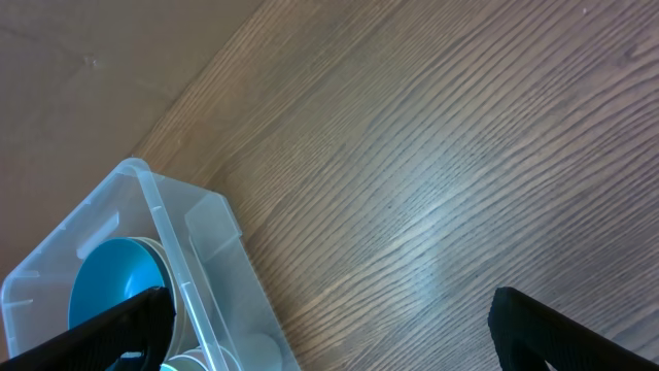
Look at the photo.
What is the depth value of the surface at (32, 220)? approx. 21.7 in
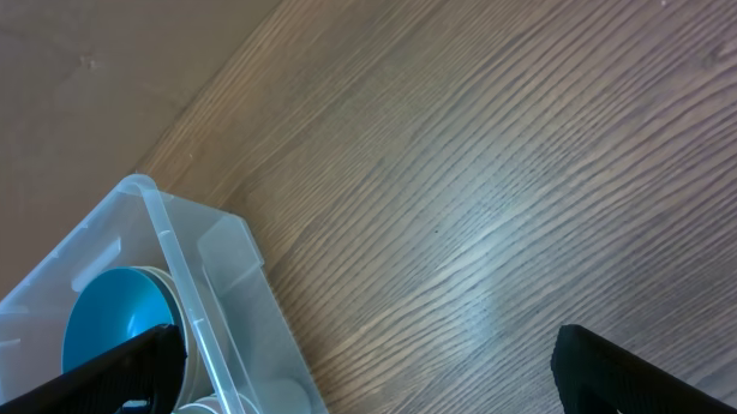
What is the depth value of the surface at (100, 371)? approx. 2.7 in
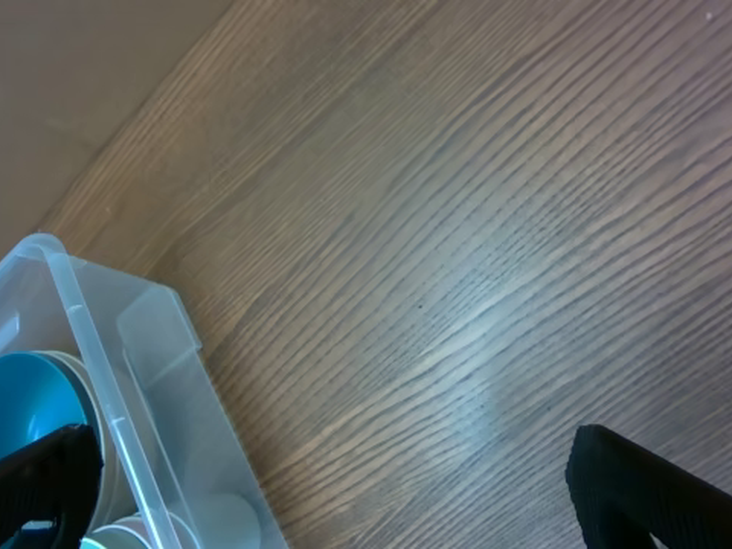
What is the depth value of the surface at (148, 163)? approx. 18.7 in
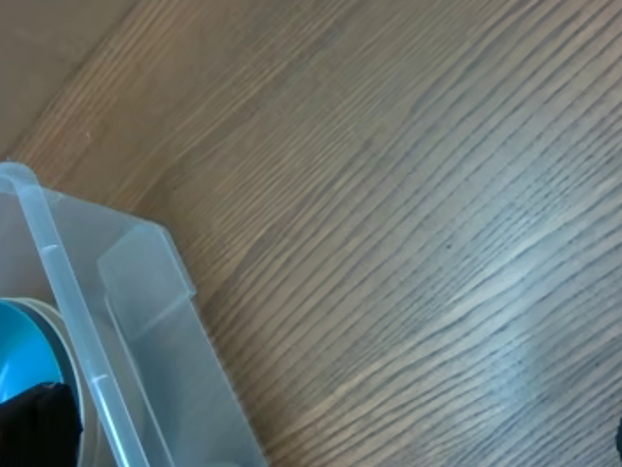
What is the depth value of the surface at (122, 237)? approx. 17.7 in
